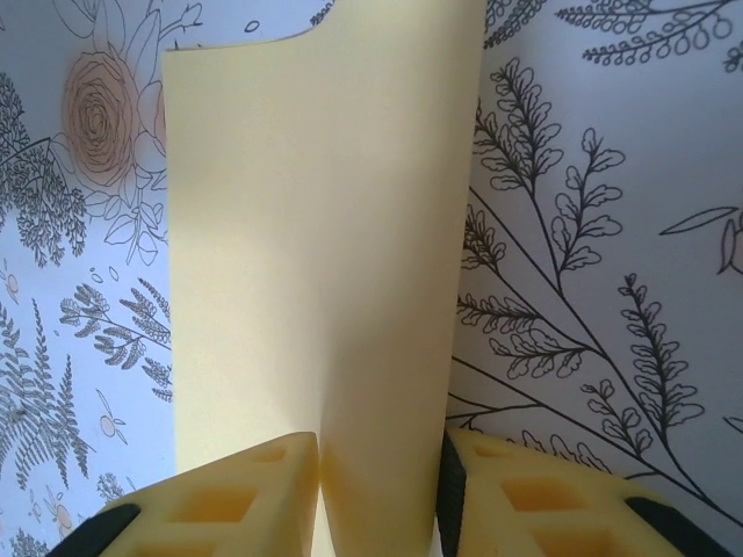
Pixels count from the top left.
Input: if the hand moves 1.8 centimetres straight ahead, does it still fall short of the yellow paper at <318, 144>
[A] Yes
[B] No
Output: [A]
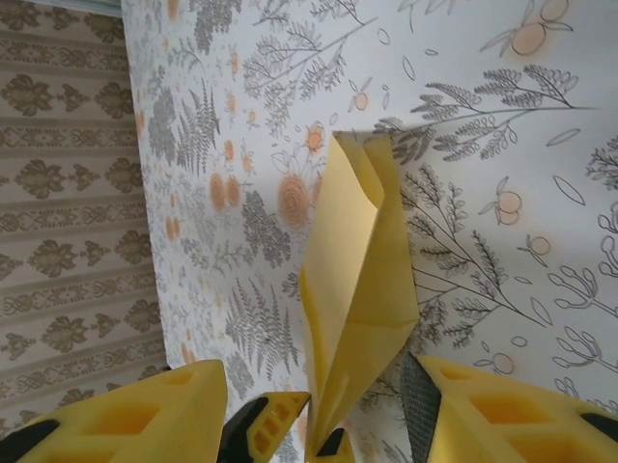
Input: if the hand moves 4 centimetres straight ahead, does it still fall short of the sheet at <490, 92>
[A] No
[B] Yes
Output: [B]
